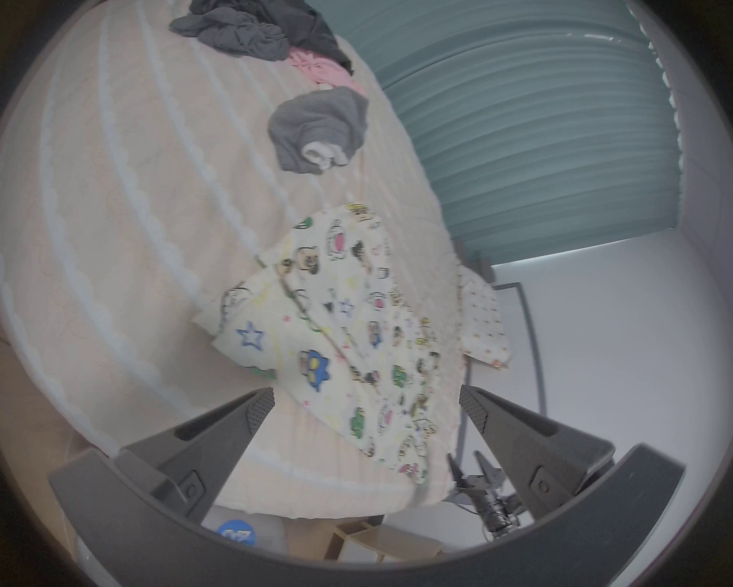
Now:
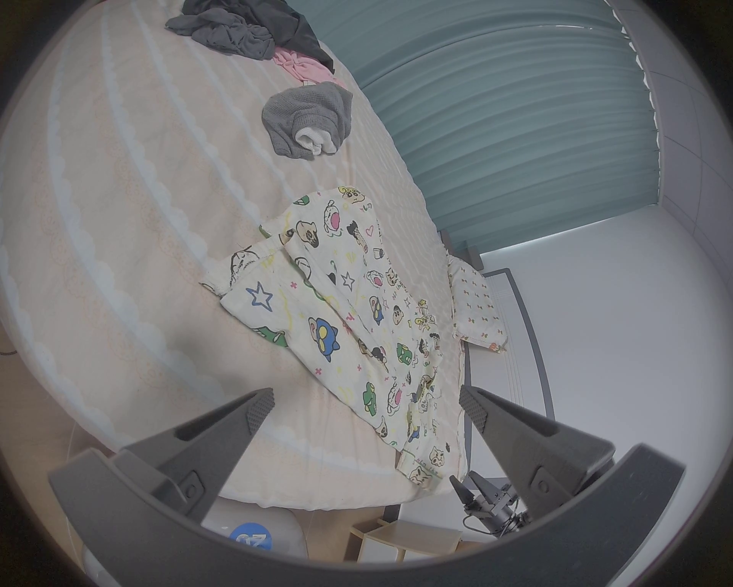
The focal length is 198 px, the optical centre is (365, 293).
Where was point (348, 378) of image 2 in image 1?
[336, 406]
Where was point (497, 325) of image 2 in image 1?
[502, 342]
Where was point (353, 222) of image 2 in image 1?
[359, 242]
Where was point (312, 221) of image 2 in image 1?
[314, 245]
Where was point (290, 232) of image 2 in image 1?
[287, 261]
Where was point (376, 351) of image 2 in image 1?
[368, 376]
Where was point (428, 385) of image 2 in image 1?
[422, 405]
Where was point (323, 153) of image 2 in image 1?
[333, 165]
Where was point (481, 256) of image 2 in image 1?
[493, 267]
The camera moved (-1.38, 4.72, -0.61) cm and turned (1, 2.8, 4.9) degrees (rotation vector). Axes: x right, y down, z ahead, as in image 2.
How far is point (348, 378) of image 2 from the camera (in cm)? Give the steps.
Same point in image 1: (336, 406)
Lens distortion: too large to triangulate
Depth by eye ≈ 23.4 cm
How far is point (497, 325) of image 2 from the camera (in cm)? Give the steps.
Same point in image 1: (502, 342)
Lens distortion: too large to triangulate
Depth by eye ≈ 104.5 cm
